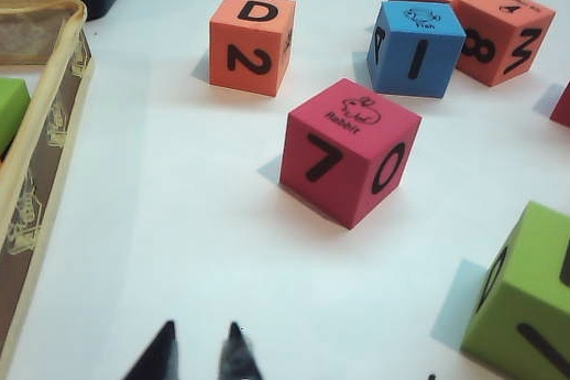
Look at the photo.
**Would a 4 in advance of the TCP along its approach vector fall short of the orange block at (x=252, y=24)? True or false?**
true

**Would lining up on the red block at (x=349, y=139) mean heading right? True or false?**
true

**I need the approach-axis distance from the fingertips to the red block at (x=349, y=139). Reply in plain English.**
That'd be 5.9 in.

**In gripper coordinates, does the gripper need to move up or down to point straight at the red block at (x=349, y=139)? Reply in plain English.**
The gripper should go down.

